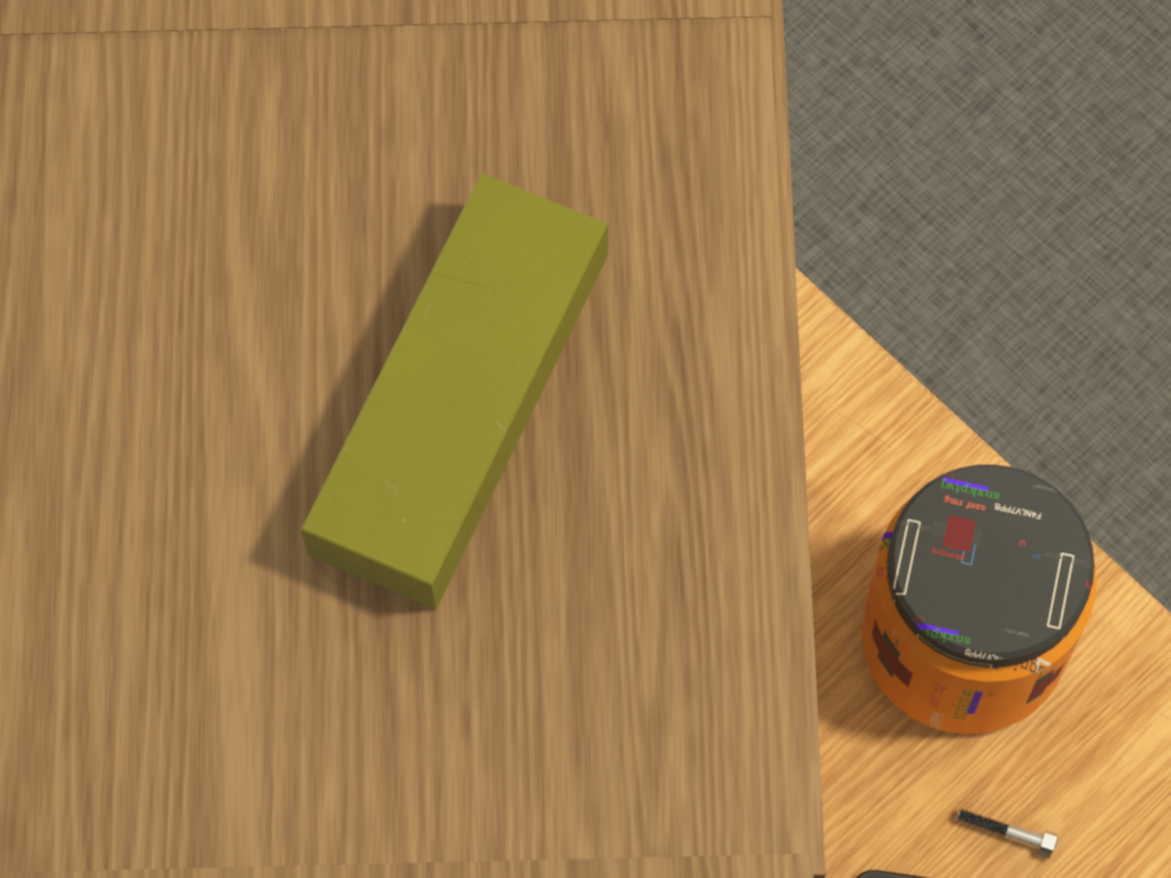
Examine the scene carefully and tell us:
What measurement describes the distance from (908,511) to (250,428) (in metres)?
0.352

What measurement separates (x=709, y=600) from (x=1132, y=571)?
1.151 metres

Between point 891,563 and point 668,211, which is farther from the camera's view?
point 891,563

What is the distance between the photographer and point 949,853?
4.071 ft

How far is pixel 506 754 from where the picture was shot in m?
0.875

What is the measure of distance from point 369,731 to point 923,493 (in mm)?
366

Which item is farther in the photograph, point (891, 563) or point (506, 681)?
point (891, 563)

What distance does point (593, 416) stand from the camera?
91.0 centimetres

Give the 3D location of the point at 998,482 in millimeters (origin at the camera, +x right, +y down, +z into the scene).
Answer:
(155, 16, 1187)

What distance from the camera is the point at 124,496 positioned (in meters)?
0.902

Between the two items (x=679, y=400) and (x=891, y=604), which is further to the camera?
(x=891, y=604)

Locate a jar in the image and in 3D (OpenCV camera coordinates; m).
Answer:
(978, 598), at (0.146, 0.059, 1.172)

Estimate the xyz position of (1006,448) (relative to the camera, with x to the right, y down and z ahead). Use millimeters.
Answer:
(270, 6, 2027)

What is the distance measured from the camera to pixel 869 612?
4.026 ft

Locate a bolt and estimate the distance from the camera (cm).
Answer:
(1013, 832), 123.6 cm

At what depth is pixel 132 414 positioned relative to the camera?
911mm

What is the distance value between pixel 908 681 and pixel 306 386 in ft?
1.256

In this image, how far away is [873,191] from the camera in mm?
2091

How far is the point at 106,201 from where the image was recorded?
3.066 feet
